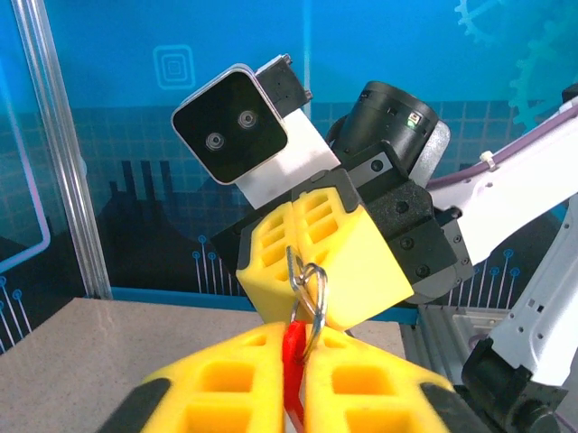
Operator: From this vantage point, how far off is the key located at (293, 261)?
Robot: ~104 millimetres.
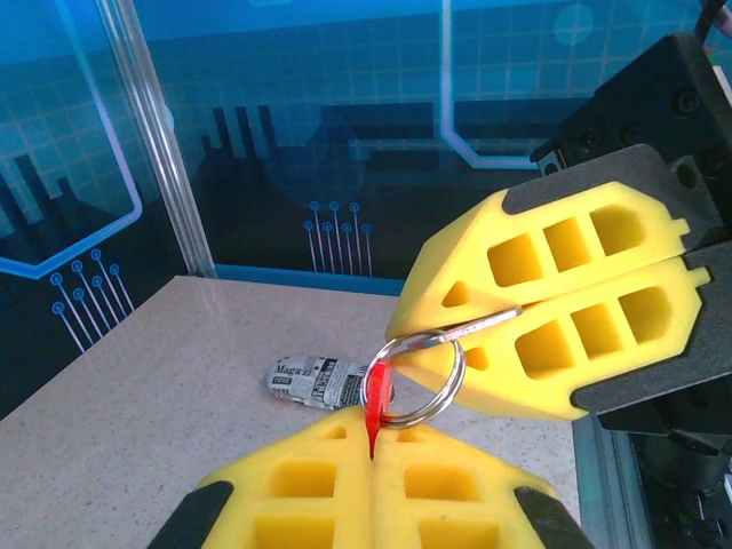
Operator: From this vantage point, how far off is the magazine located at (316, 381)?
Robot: ~538 millimetres.
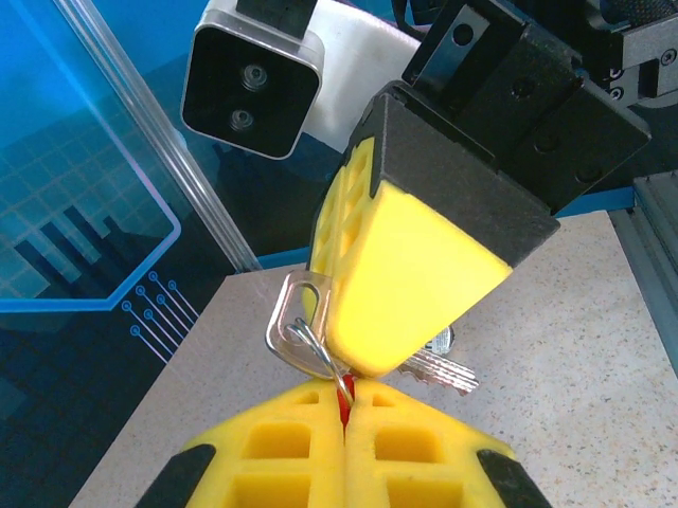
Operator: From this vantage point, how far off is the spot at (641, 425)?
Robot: ~350 millimetres.
